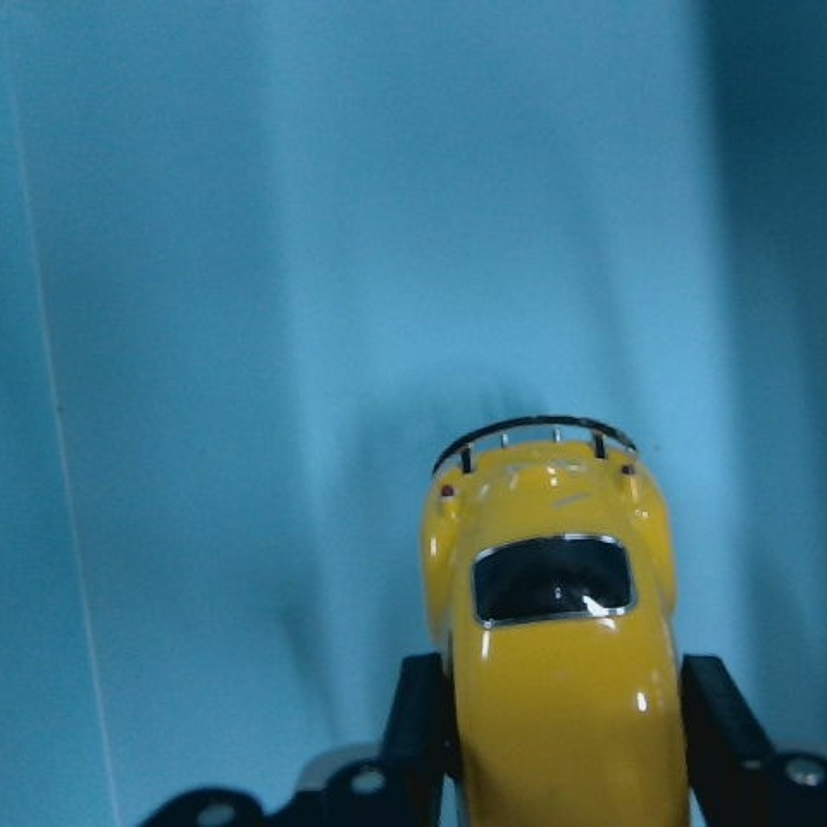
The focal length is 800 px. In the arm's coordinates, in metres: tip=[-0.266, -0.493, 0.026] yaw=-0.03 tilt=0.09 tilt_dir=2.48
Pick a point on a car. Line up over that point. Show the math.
Car: pixel (545, 521)
Going straight down, the gripper lands at: (562, 707)
Offset right in the picture ≈ -0.002 m
Offset up in the picture ≈ 0.041 m
Picture right, in the arm's axes = (cos(yaw), sin(yaw)) = (cos(-0.03), sin(-0.03)) = (1.000, -0.030)
Picture up, in the arm's axes = (-sin(yaw), cos(yaw)) = (0.030, 1.000)
Move = offset right × picture right + offset up × picture up = -0.002 × (1.000, -0.030) + 0.041 × (0.030, 1.000) = (-0.001, 0.041) m
New position = tip + move = (-0.266, -0.493) + (-0.001, 0.041) = (-0.267, -0.452) m
Distance to move = √((-0.001)² + 0.041²) = 0.041 m
Lined up before the move (within 0.02 m)? 0.041 ≥ 0.02, so no
